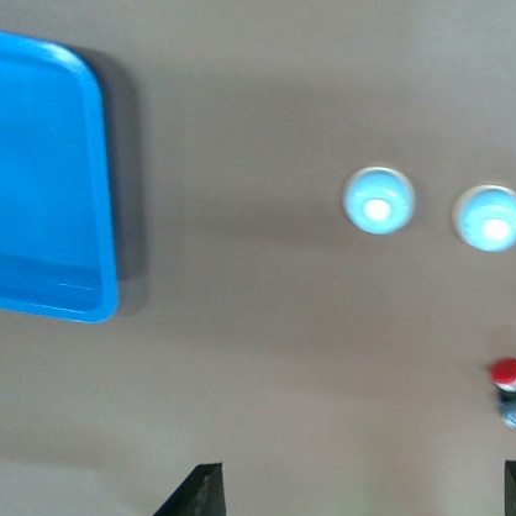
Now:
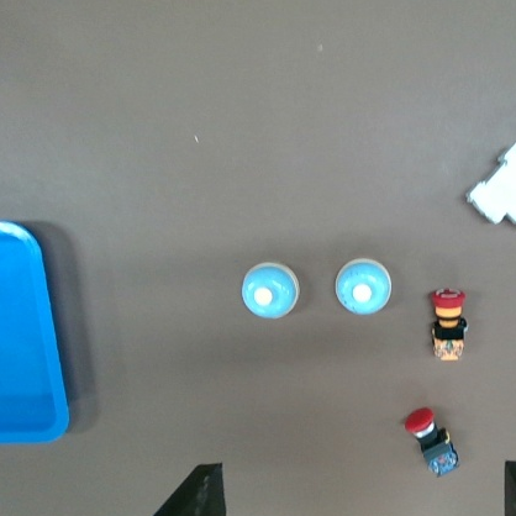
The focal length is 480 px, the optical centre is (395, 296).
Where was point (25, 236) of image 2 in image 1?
[77, 67]
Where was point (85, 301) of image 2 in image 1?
[147, 167]
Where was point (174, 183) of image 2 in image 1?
[283, 35]
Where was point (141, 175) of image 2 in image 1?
[240, 14]
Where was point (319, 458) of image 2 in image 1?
[385, 386]
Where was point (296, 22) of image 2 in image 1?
out of view
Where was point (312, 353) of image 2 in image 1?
[407, 279]
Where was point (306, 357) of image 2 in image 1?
[399, 281]
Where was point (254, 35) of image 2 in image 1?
out of view
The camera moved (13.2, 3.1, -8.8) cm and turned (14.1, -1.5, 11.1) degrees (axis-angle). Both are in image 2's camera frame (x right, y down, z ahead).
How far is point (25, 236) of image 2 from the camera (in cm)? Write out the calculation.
In image 1: (77, 67)
Lens distortion: too large to triangulate
Depth by eye ≈ 51.4 cm
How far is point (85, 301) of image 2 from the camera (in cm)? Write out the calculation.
In image 1: (147, 167)
Lens distortion: small
Corrected for the turn = (147, 167) rotated by (-14.1, 1.5, -11.1) degrees = (160, 335)
Disparity in x = 160 − 85 = 75 px
Pixels from centre = 160 − 395 = -235 px
Depth = (focal length × move right − pixels from centre × move ahead) ÷ disparity = (480 × 13.2 − (-235) × (-8.8)) ÷ 75 = (6336 − 2068) ÷ 75 = 4268 ÷ 75 = 56.9 cm
